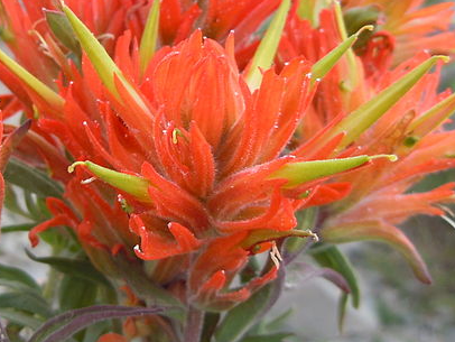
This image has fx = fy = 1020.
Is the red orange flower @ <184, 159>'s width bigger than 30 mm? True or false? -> True.
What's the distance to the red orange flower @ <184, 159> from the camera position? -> About 177 mm.
